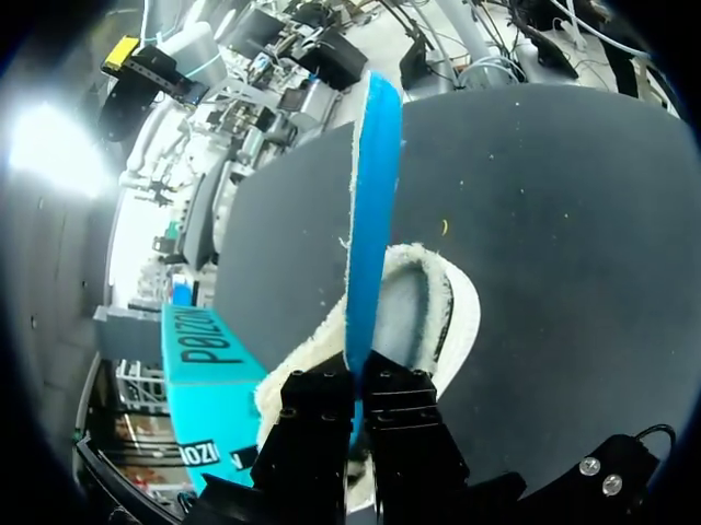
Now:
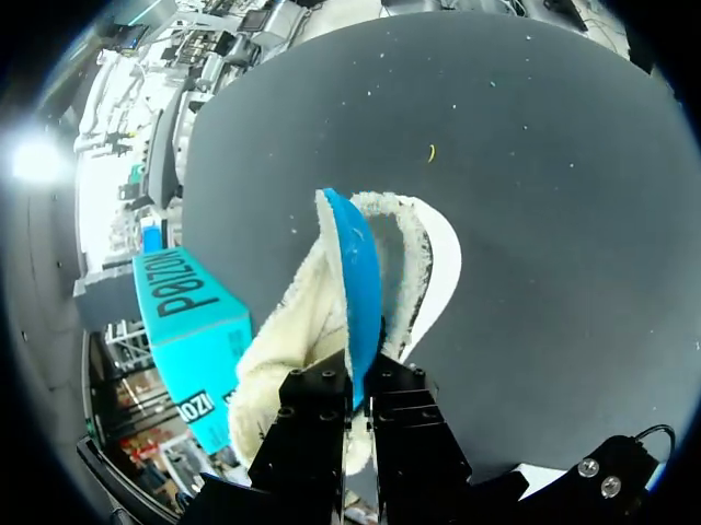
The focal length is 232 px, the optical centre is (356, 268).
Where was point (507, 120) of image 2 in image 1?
[509, 182]
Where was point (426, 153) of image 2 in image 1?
[440, 227]
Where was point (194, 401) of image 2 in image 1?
[199, 448]
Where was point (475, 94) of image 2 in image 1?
[480, 164]
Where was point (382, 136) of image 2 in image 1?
[404, 212]
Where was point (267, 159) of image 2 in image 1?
[303, 234]
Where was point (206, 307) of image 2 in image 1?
[229, 366]
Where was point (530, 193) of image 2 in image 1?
[535, 244]
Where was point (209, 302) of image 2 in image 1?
[233, 362]
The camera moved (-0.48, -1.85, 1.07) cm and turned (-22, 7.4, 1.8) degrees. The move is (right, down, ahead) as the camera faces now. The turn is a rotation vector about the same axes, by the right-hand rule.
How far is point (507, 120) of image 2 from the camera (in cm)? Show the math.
Same point in image 1: (509, 182)
Lens distortion: too large to triangulate
Depth by eye ≈ 10.0 cm
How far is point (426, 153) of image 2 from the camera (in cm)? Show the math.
Same point in image 1: (440, 227)
Lens distortion: too large to triangulate
Depth by eye ≈ 13.6 cm
